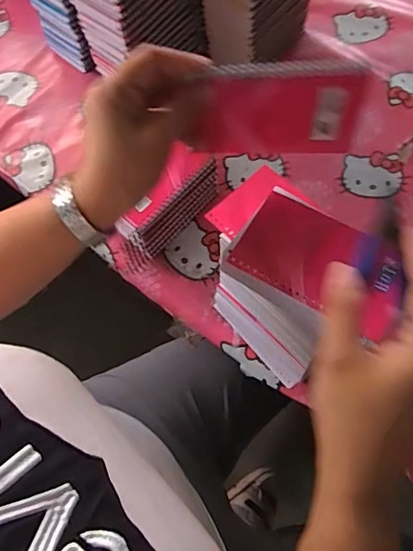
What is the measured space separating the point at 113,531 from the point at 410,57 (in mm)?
740

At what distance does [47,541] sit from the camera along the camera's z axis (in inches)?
8.59

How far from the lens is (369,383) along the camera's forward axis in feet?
0.845

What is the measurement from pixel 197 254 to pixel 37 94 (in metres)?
0.364

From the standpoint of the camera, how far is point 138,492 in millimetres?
268

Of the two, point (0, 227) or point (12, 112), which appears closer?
point (0, 227)

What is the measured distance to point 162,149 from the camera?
341 mm

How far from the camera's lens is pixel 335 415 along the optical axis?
0.875ft

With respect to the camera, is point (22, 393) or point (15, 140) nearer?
point (22, 393)

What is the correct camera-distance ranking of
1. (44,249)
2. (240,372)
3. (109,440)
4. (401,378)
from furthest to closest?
(240,372) → (44,249) → (109,440) → (401,378)

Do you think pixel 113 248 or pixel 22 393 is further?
pixel 113 248

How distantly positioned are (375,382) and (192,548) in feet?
0.450

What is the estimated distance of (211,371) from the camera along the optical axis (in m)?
0.574

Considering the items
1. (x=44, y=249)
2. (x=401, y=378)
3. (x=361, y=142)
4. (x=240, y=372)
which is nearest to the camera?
(x=401, y=378)

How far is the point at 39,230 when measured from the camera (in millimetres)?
353

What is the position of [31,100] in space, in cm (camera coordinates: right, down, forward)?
(-26.2, -26.3, 71.7)

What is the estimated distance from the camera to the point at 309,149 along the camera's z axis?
39.5cm

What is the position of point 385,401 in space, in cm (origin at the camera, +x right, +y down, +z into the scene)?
(9.6, 6.8, 25.6)

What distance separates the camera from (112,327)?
133.4 centimetres

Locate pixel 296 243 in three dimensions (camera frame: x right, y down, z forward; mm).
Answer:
(74, -26, 392)

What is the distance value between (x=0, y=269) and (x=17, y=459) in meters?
0.163

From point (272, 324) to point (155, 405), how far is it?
171mm

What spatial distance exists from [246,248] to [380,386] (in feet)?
0.547
